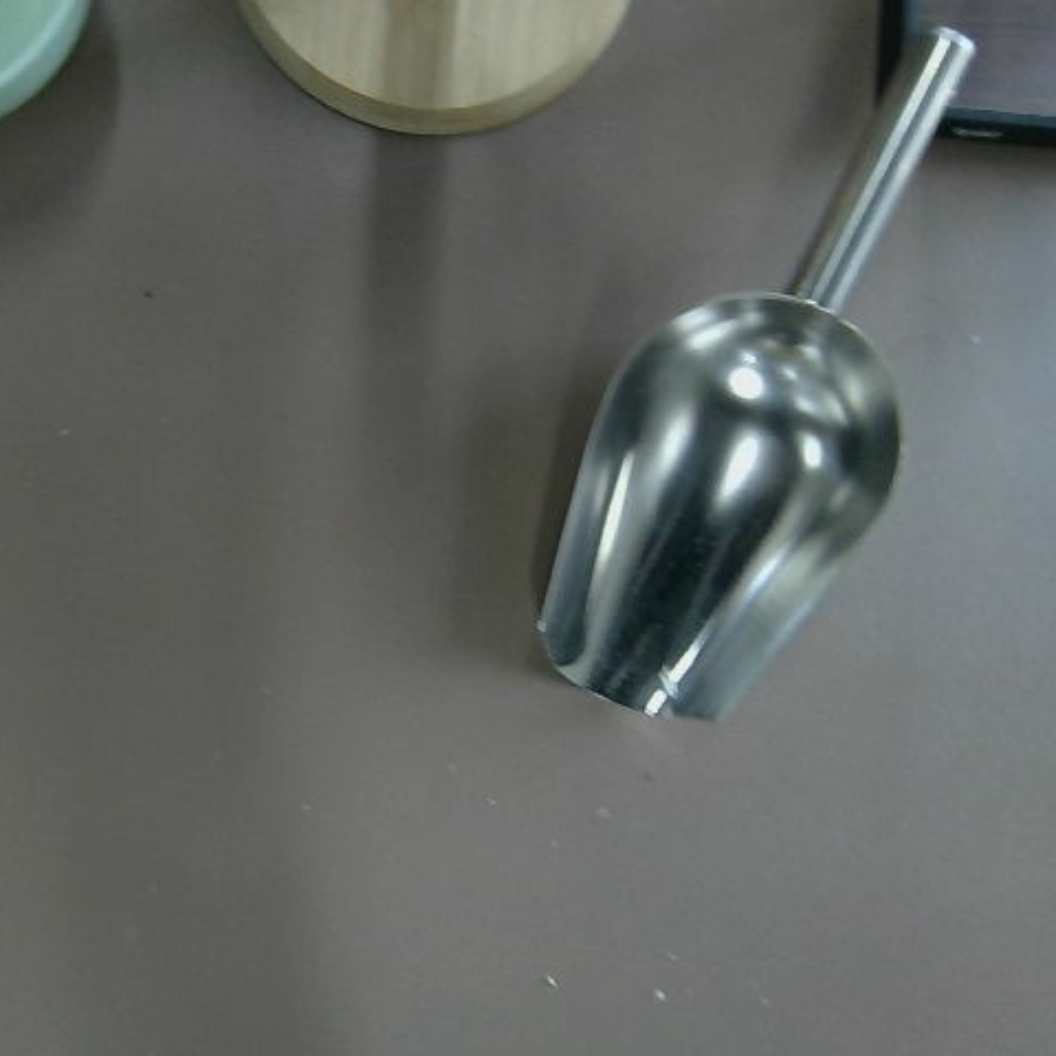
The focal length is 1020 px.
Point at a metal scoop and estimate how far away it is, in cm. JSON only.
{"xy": [738, 463], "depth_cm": 34.1}
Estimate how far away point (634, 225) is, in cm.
36.9
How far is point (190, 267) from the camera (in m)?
0.365
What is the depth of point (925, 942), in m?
0.371
